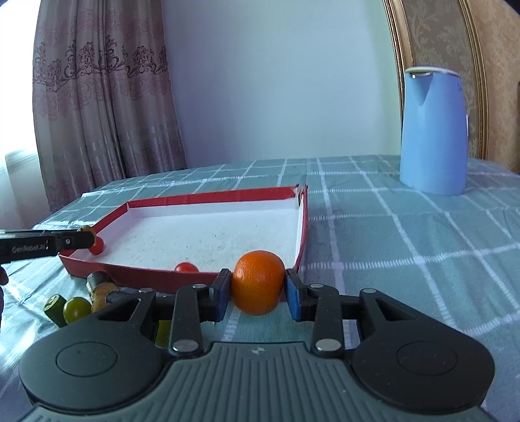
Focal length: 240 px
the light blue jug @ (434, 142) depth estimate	32.8 cm
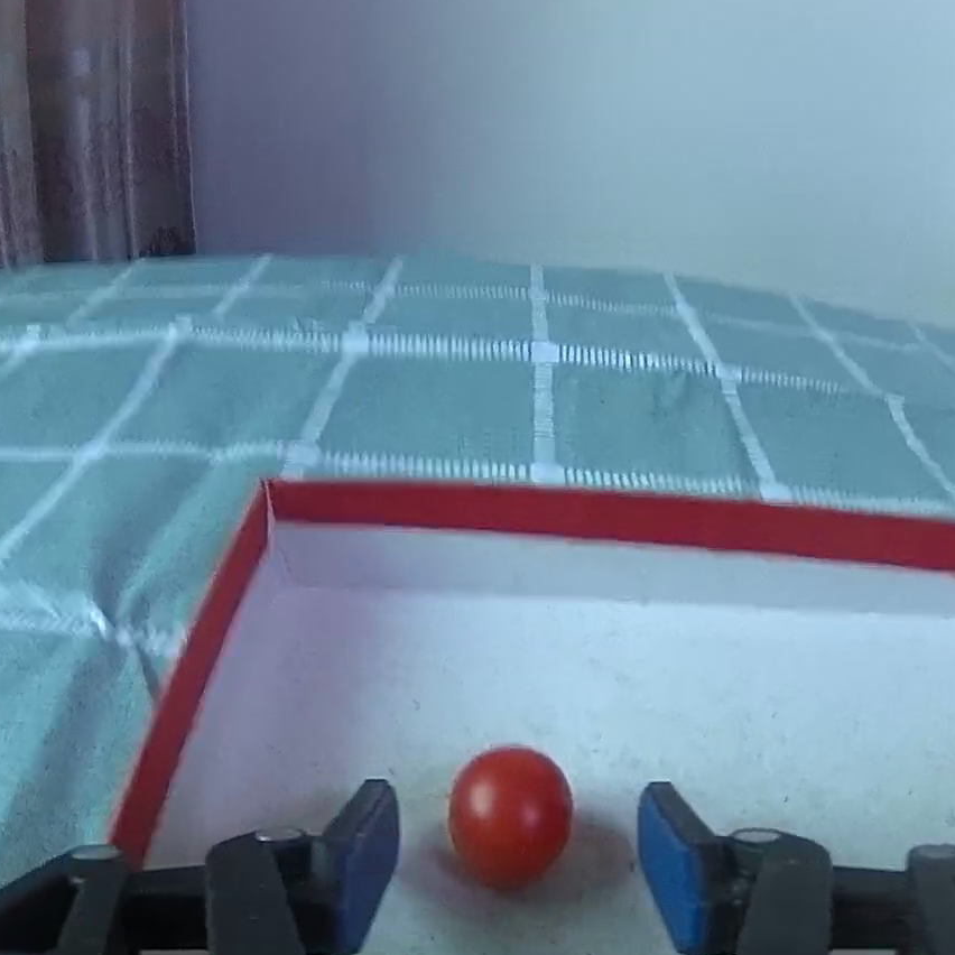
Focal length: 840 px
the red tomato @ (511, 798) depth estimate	15.3 cm
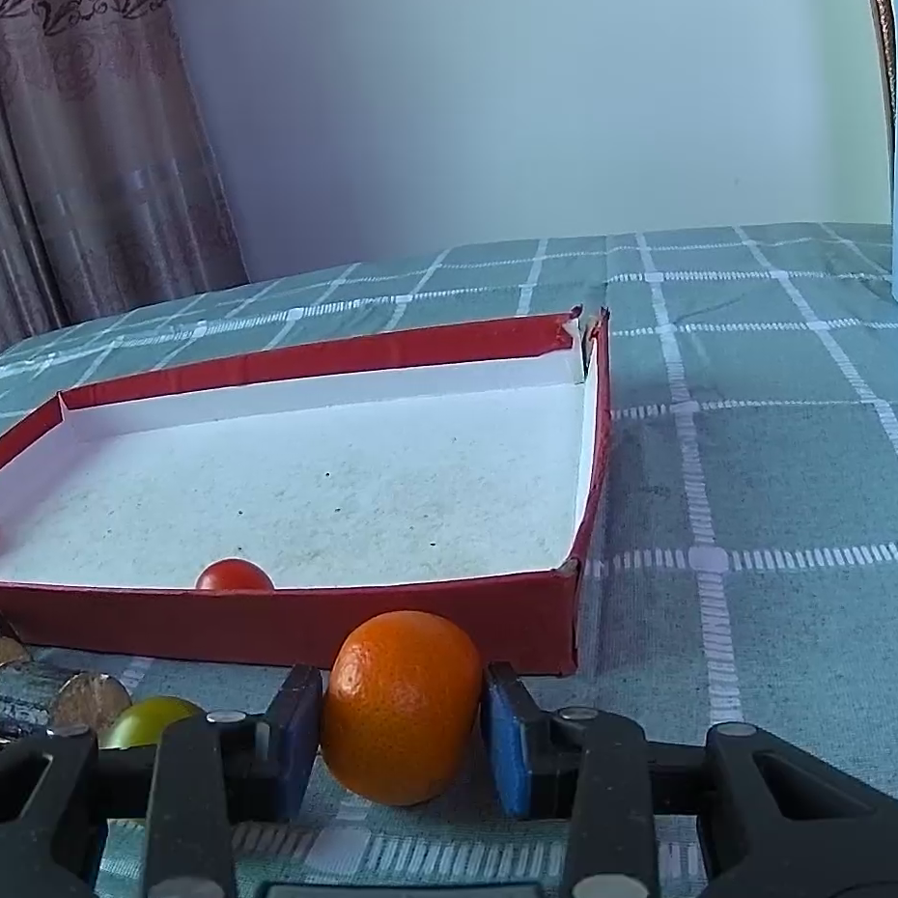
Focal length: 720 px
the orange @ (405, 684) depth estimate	12.6 cm
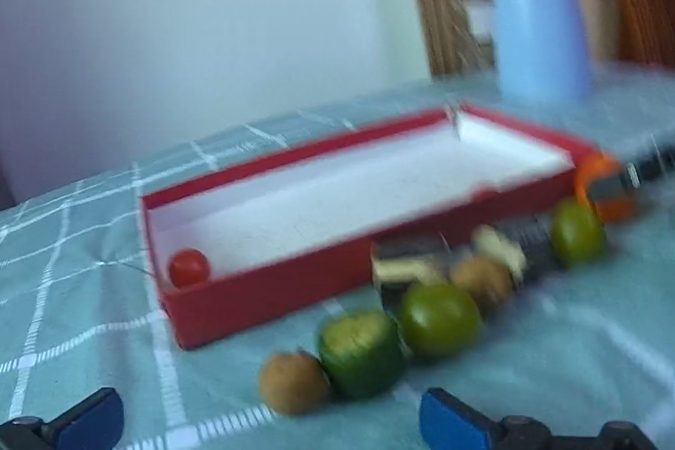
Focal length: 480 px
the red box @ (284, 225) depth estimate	34.8 cm
